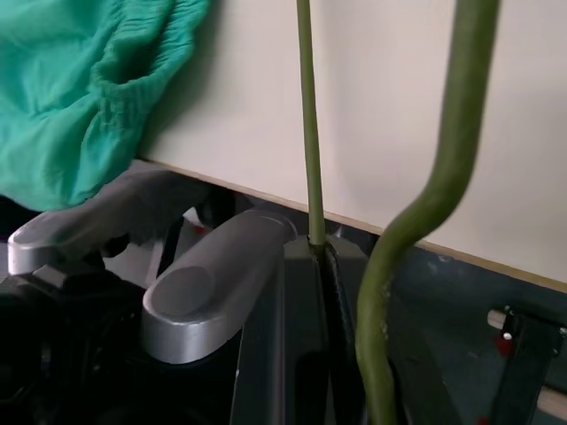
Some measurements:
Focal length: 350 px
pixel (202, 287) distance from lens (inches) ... 11
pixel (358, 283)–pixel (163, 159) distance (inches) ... 5
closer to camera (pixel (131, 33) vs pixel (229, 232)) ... pixel (131, 33)
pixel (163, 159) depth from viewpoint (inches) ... 7
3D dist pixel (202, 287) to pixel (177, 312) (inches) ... 1
